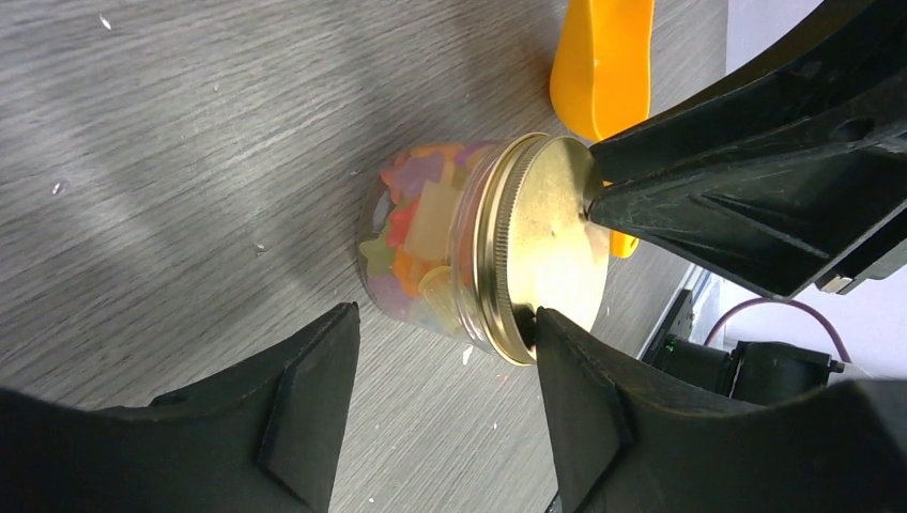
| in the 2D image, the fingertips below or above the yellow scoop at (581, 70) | Below. |
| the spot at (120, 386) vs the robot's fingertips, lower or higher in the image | Lower. |
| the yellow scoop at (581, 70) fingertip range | 5.7 in. |
